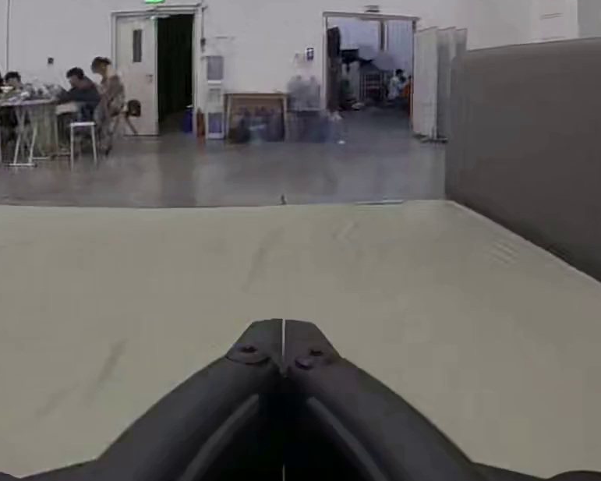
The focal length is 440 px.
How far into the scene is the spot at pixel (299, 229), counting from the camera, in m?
1.19
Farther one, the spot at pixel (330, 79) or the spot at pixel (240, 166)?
spot at pixel (330, 79)
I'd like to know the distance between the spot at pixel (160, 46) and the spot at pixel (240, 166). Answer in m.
3.37
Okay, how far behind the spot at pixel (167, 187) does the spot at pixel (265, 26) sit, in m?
2.65
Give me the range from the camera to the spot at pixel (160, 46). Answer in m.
6.78
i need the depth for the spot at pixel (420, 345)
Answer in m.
0.67
